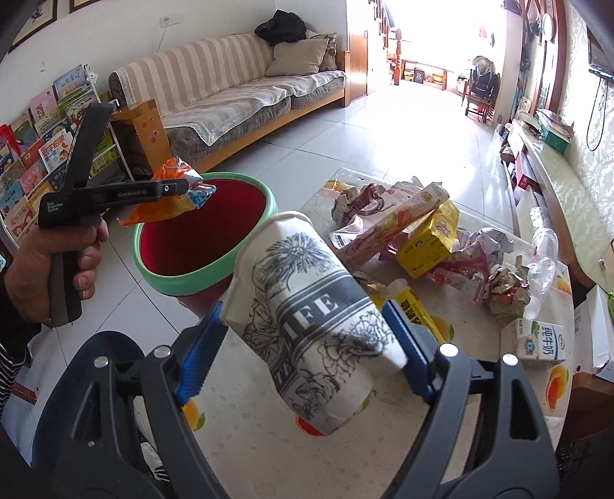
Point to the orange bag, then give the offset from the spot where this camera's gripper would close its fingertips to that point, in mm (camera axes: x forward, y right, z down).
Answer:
[165, 211], offset (105, -160, -69)

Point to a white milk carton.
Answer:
(537,346)

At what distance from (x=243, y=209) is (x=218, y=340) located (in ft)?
1.176

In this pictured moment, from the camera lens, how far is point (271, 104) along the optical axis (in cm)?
118.4

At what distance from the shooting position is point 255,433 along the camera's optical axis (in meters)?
0.166

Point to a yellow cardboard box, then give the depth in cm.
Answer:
[426,238], 21.1 cm

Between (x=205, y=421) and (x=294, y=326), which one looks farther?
(x=205, y=421)

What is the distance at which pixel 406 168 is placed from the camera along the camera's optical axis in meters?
1.251

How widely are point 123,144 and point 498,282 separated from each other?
182.2 centimetres

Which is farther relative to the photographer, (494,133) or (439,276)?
(494,133)

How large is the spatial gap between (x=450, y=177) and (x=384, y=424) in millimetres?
1412

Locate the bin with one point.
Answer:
(269, 207)

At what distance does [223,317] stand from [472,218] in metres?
0.419

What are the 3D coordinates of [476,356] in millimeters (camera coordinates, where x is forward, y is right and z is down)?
(194, 197, 134)

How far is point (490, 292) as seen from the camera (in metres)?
0.216

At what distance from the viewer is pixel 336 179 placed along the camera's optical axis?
0.420 meters

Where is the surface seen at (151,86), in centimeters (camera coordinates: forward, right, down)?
(97.3, -93.9, -94.0)

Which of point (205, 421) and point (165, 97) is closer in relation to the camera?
point (205, 421)

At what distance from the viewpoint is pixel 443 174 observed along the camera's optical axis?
1207mm

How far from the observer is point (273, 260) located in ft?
0.299

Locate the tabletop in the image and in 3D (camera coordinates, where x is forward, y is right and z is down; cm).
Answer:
(269, 441), at (16.1, -3.4, 19.0)

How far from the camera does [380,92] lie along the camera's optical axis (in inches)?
100.53
